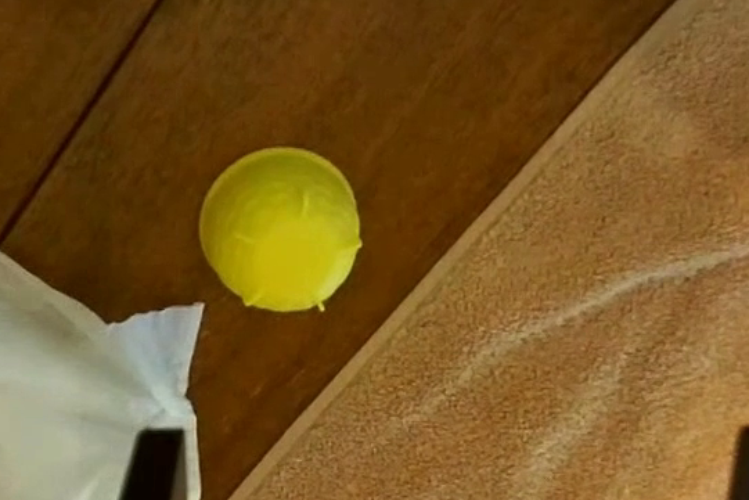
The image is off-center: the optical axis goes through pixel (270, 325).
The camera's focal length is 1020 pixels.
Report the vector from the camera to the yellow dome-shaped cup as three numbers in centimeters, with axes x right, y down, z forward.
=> (0.3, -3.3, 34.6)
